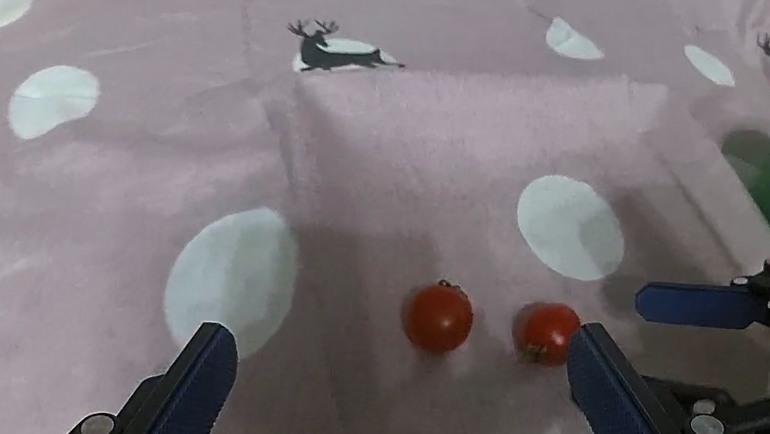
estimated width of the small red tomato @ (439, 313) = 2.8 cm
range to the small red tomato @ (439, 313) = 19.1 cm
